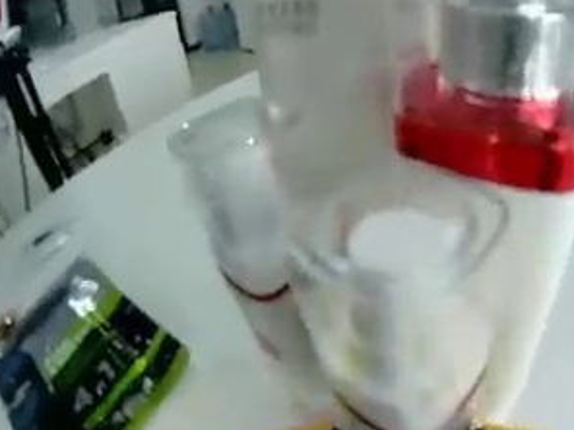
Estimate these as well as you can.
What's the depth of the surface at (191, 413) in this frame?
0.169 m
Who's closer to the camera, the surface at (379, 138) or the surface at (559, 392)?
the surface at (379, 138)
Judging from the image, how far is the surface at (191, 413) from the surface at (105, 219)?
0.209 m
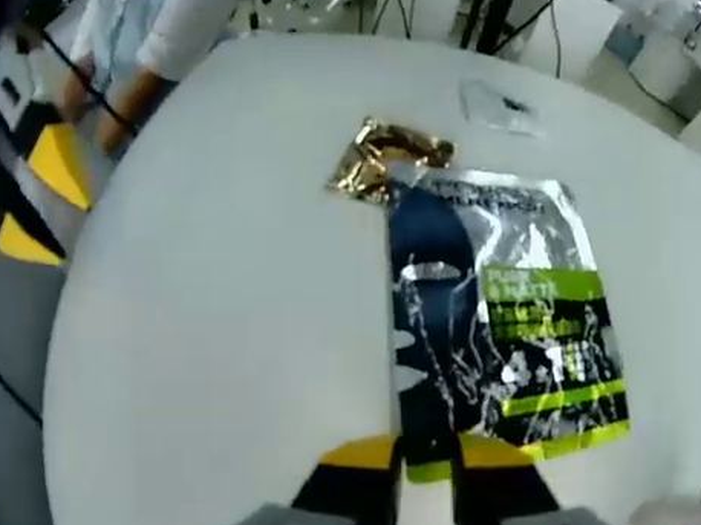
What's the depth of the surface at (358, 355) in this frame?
0.129 m
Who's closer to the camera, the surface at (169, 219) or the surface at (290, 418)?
the surface at (290, 418)
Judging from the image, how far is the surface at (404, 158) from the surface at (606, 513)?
0.229 m
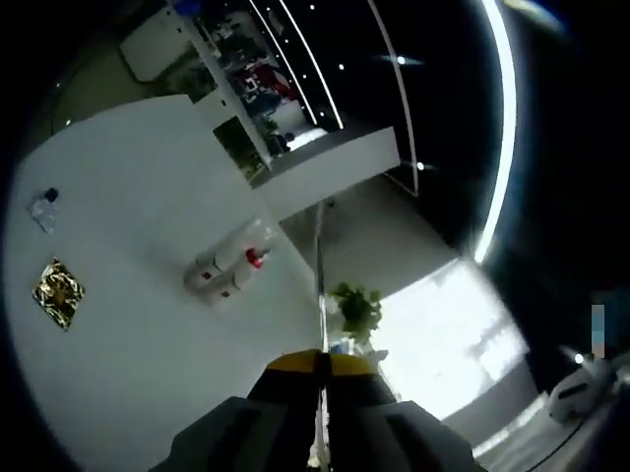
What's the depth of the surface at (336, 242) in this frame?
3.196 m
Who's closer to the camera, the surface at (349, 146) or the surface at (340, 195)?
the surface at (349, 146)
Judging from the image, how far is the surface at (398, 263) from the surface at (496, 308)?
1.563 m
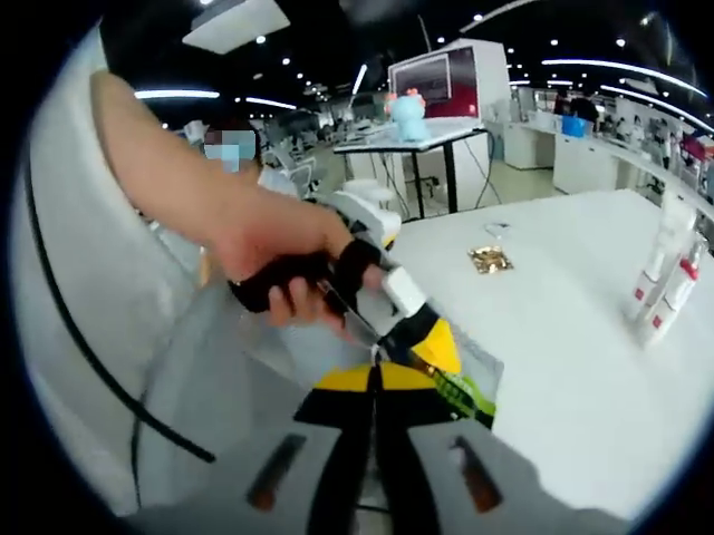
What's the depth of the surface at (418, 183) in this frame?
1.571 m
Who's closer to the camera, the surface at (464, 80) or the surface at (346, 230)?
the surface at (346, 230)
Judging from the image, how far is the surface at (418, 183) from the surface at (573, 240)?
1.336 m
